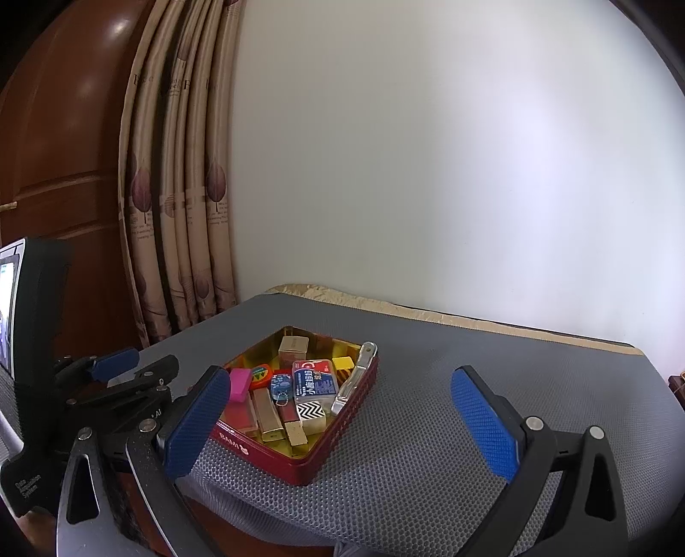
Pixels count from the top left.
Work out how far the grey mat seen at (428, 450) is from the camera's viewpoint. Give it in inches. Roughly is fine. approx. 11 inches
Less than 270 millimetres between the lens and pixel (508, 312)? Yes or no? no
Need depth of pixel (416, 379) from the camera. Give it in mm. approx. 417 millimetres
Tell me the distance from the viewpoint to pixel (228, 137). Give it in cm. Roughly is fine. approx. 75 centimetres
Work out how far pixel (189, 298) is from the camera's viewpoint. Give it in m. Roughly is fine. approx. 0.85 metres
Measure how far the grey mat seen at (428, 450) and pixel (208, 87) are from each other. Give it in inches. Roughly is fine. approx. 46 inches
